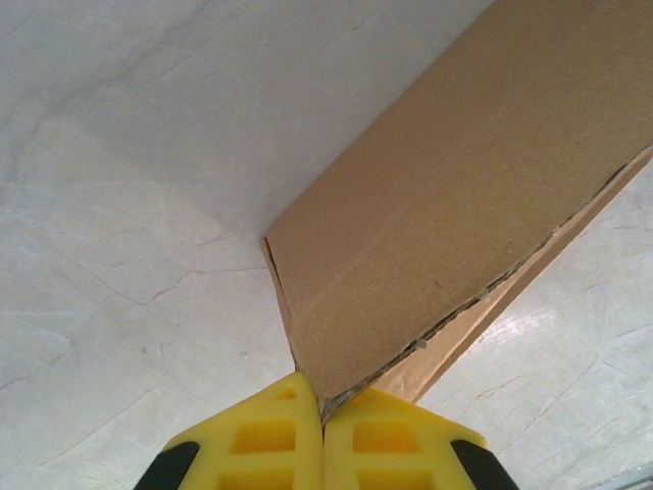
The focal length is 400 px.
Find the depth of point (50,215). (in mm) Leave out the unit.
=> 228
Find the depth of point (76,247). (in mm) Leave out the unit.
=> 230
Find the depth of point (85,78). (in mm) Leave out the unit.
=> 222
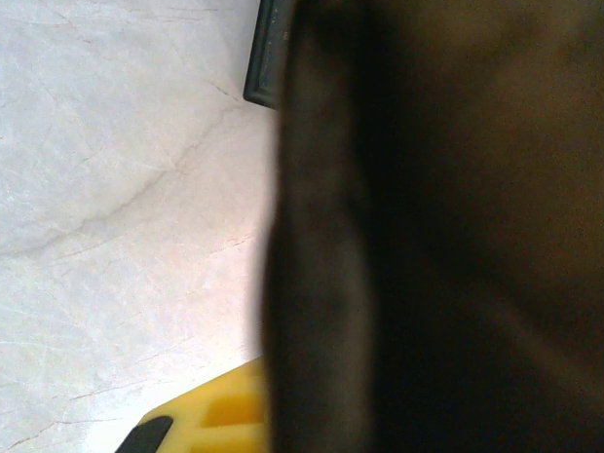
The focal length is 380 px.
Find the depth of point (145,154). (in mm) Leave out the unit.
=> 264
Find the depth of point (252,56). (in mm) Leave out the unit.
=> 286
Find the depth of point (150,248). (in mm) Leave out the unit.
=> 270
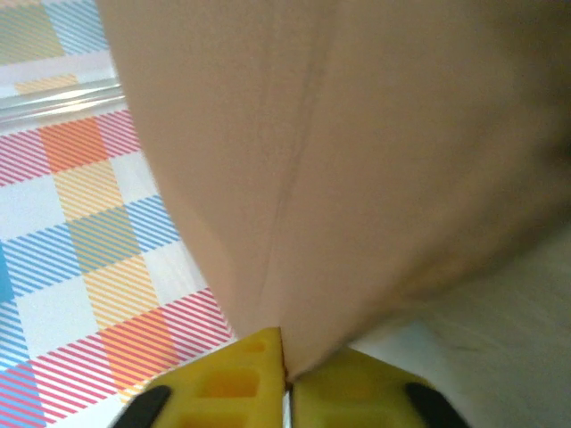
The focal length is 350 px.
Find the depth of point (40,406). (in mm) Leave out the unit.
=> 449
Find the depth of point (41,303). (in mm) Leave out the unit.
=> 490
Find the depth of point (76,27). (in mm) Leave out the unit.
=> 478
